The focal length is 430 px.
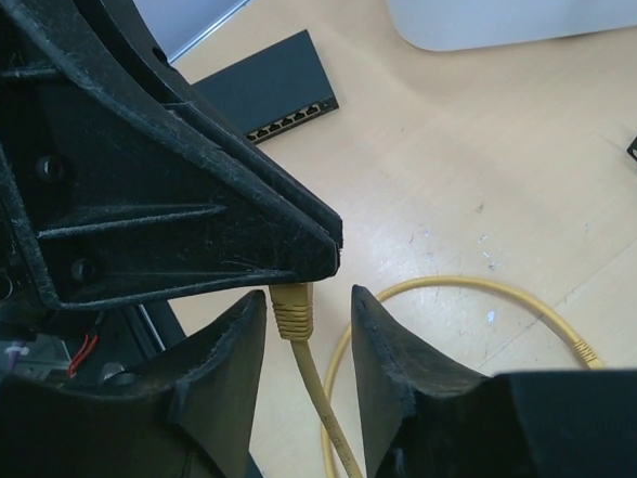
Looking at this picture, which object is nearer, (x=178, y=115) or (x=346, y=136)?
(x=178, y=115)

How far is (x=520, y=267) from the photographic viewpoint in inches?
13.67

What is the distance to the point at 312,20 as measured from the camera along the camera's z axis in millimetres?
502

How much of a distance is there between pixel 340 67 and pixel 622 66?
0.266 meters

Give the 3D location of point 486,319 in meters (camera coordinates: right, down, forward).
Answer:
(0.135, 0.064, 0.341)

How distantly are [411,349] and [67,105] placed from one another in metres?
0.100

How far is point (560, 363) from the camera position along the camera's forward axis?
0.316 metres

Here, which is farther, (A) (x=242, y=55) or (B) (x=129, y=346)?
(A) (x=242, y=55)

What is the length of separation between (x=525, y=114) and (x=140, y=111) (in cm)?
37.8

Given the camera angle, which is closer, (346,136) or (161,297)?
(161,297)

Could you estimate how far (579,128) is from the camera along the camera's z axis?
37.1 cm

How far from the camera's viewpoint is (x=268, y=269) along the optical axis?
128 millimetres

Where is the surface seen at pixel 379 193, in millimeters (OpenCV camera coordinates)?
(58, -43, 405)

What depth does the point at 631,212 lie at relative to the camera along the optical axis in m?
0.337

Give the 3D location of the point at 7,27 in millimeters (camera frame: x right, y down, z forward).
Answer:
(-70, -48, 97)

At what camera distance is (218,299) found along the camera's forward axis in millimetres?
416

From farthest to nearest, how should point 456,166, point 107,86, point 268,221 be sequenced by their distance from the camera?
point 456,166
point 268,221
point 107,86

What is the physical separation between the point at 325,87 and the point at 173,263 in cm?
34.6

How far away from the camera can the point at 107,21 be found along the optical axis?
0.116 m

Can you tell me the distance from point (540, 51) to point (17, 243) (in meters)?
0.452

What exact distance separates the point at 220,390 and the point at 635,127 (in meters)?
0.417

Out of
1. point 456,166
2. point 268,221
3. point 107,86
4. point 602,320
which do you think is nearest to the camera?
point 107,86

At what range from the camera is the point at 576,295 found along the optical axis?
0.328 m
